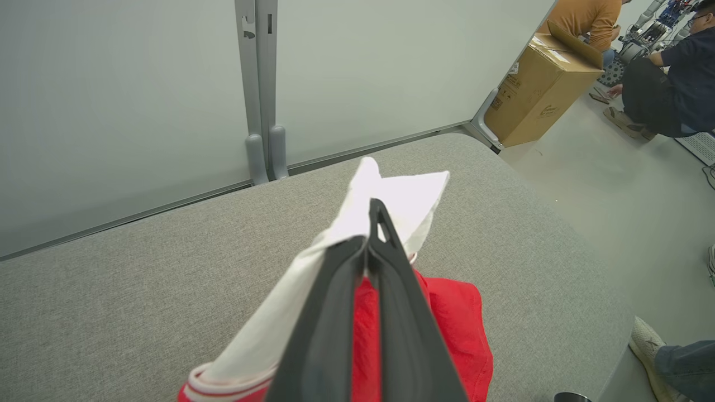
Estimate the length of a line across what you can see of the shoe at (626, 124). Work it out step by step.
Real size ≈ 21.8 cm
Edge pixels: (604, 111), (641, 133)
Size in the image = √((641 − 604)² + (133 − 111)²) = 43 px
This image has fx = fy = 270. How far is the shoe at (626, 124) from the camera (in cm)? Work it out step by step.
Depth = focal length × real size ÷ size in the image = 270 × 21.8 ÷ 43 = 136.9 cm
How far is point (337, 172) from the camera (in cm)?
44.0
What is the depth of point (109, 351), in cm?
23.1
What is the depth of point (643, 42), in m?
1.600
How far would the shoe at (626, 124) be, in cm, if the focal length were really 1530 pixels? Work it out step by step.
Depth = focal length × real size ÷ size in the image = 1530 × 21.8 ÷ 43 = 775.7 cm
